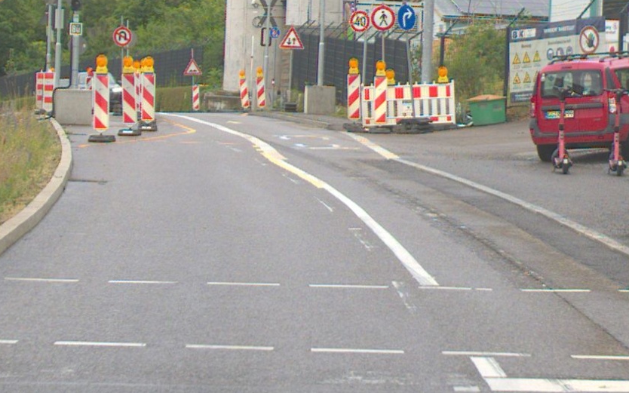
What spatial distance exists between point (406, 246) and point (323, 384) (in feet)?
31.3

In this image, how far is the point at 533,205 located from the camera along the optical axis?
28351mm

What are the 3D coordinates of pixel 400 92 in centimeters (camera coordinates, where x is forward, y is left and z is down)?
(5868, -196, -234)

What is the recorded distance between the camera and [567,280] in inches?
752

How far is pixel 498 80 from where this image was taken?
66.7 m

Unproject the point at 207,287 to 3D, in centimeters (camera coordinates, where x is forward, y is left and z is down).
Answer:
(1759, 73, 62)

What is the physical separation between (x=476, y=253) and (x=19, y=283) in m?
4.97

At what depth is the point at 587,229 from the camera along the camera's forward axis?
80.8ft

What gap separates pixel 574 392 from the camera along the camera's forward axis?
1248 centimetres

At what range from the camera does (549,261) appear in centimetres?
2080

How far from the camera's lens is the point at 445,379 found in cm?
1292

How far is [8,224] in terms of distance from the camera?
2268 centimetres

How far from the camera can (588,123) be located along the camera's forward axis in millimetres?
38050

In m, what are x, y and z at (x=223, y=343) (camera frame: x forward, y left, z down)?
(14.28, 0.50, 0.80)
